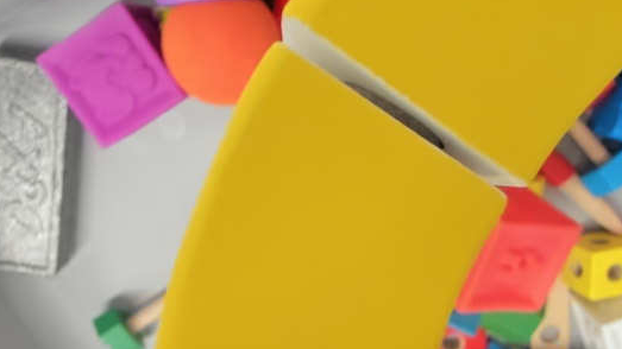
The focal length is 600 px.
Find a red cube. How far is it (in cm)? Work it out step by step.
Location: (525, 254)
Edge pixels: (502, 310), (545, 202)
Size in the image = sqrt((545 - 502)^2 + (310 - 202)^2) = 116 px
Real size ≈ 6.3 cm
Distance = focal length * real size / size in the image = 600 * 6.3 / 116 = 32.6 cm
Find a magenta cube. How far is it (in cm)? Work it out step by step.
Location: (107, 69)
Edge pixels: (70, 105), (158, 45)
Size in the image = sqrt((158 - 70)^2 + (105 - 45)^2) = 107 px
Real size ≈ 5.6 cm
Distance = focal length * real size / size in the image = 600 * 5.6 / 107 = 31.4 cm
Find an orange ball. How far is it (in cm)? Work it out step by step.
Location: (215, 40)
Edge pixels: (218, 1), (224, 104)
Size in the image = sqrt((224 - 218)^2 + (104 - 1)^2) = 103 px
Real size ≈ 4.9 cm
Distance = focal length * real size / size in the image = 600 * 4.9 / 103 = 28.5 cm
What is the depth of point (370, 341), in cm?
8.5
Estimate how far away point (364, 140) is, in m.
0.077
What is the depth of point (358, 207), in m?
0.079
